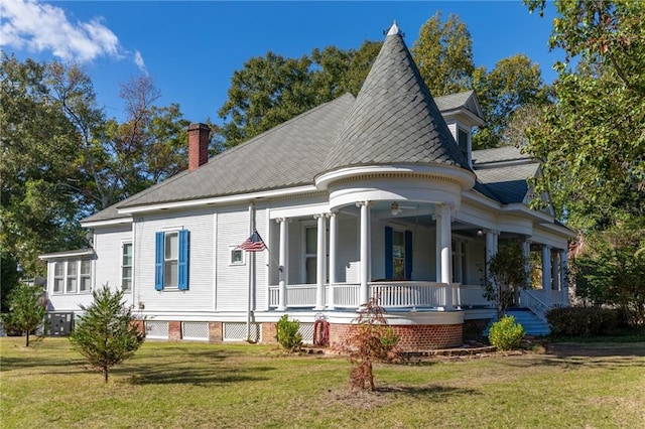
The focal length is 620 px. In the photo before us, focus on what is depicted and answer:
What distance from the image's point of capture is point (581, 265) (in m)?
28.9

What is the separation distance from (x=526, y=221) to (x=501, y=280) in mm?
5217

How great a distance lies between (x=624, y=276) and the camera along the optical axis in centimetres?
2467

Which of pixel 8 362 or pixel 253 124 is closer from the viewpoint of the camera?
pixel 8 362

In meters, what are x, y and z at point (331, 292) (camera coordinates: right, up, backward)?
(0.22, -2.04, -16.14)

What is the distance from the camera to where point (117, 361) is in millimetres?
10398

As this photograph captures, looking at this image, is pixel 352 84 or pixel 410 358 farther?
pixel 352 84

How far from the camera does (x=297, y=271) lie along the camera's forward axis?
1928 cm

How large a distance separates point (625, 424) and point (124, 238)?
1970cm

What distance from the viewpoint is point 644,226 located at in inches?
1142

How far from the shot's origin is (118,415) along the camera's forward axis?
8391 millimetres

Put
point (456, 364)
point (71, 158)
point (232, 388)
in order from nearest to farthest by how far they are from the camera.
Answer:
1. point (232, 388)
2. point (456, 364)
3. point (71, 158)

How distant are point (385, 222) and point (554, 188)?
5.96 metres

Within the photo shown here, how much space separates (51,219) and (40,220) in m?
1.14

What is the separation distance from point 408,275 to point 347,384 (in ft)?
35.0

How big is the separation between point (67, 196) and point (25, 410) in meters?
33.1

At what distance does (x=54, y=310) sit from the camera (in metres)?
26.2

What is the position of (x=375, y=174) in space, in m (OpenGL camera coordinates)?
(1.31, 0.99, -15.34)

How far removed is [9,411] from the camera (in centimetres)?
880

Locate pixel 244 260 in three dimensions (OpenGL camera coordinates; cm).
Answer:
(-244, -143, -1938)

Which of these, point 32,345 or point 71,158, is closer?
point 32,345

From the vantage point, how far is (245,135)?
145 feet

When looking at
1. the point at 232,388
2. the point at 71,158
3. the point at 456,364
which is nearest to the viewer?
the point at 232,388
